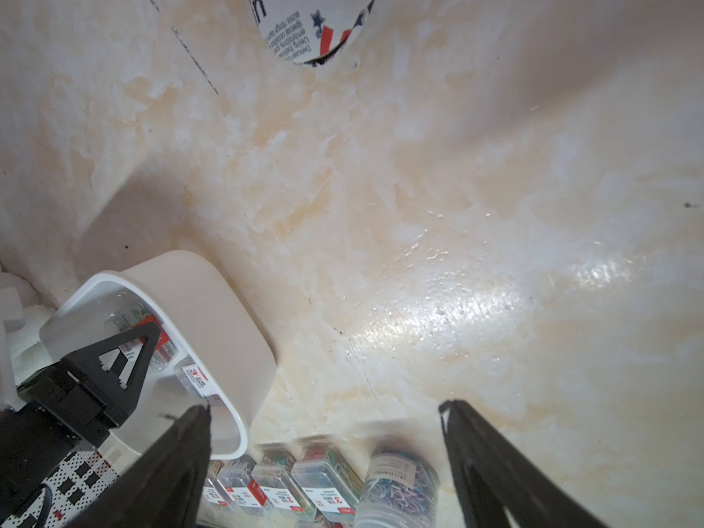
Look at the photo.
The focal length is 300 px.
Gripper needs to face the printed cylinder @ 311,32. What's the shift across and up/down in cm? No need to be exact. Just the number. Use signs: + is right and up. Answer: [-1, +11]
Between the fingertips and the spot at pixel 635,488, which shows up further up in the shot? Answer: the fingertips
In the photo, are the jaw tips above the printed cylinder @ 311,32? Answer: no
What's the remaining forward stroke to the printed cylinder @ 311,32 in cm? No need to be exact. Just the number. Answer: 8
